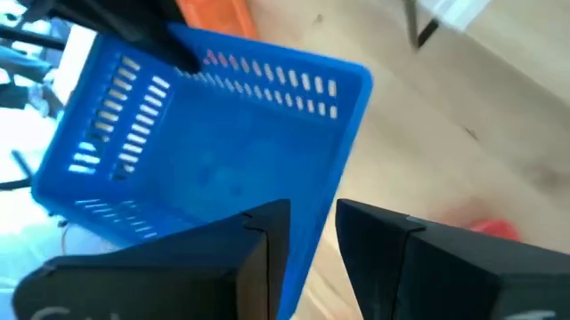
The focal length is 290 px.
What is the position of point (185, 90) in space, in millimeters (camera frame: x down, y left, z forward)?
(-59, 83, 235)

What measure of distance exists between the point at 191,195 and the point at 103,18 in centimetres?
12.7

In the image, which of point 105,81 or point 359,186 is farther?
point 359,186

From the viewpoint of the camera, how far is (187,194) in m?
0.223

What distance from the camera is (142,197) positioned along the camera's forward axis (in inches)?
9.20

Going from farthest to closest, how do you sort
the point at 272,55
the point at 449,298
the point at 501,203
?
the point at 501,203, the point at 272,55, the point at 449,298

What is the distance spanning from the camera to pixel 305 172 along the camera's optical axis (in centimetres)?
20.0

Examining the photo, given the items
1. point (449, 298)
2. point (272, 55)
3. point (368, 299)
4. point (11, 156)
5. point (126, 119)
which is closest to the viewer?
point (449, 298)

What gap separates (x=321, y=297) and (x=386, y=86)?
1.083ft

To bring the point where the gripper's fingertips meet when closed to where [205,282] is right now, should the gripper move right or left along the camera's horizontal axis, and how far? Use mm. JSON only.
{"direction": "left", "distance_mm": 20}

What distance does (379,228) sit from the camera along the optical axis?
2.95 inches

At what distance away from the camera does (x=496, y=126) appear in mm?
333

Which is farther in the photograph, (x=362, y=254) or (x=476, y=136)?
(x=476, y=136)

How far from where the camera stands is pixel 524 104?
0.321 metres

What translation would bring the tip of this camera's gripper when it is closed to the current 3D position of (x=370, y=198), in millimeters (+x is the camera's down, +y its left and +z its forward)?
(32, -108, 296)

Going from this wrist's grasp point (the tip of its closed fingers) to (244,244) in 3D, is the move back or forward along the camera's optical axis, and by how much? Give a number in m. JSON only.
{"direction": "back", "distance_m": 0.053}

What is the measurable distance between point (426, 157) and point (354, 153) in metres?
0.093

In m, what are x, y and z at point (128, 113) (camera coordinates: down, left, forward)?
(-0.037, 0.120, 0.217)

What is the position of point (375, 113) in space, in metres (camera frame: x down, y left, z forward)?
(-0.068, -0.122, 0.398)

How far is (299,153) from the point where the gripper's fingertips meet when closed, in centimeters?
9.7

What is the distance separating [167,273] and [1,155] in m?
3.716

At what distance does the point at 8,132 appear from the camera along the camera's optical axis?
2.598 metres

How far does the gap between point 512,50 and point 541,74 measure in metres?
0.025

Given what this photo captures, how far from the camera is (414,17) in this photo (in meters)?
0.368

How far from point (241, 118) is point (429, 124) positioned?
0.262 meters

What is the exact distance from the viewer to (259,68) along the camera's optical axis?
0.587 feet

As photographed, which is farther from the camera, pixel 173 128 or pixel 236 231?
pixel 173 128
